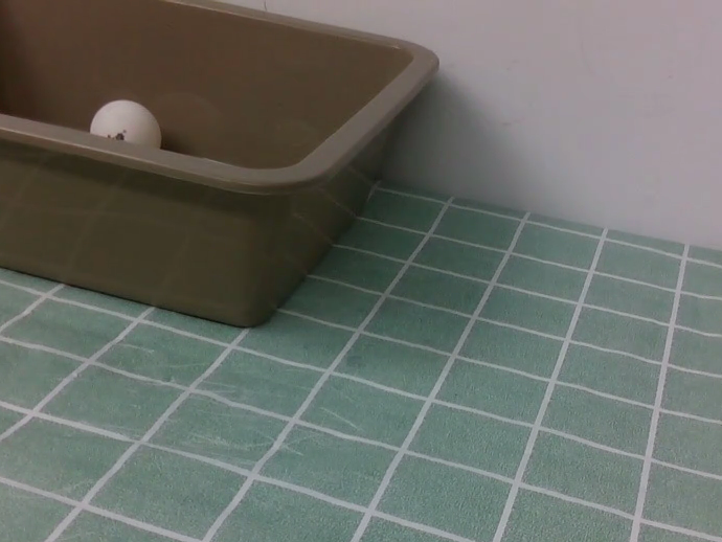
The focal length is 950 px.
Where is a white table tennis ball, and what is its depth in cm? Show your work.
Position in the image: (121, 121)
Edge pixels: (95, 114), (160, 128)
Size in the image = sqrt((160 - 95)**2 + (128 - 114)**2) = 66 px
Physical size ~ 3.8 cm
Distance from the camera = focal length * physical size / size in the image = 950 * 3.8 / 66 = 54.7 cm
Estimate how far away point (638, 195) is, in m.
0.58
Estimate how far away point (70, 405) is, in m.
0.40
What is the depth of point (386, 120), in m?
0.46
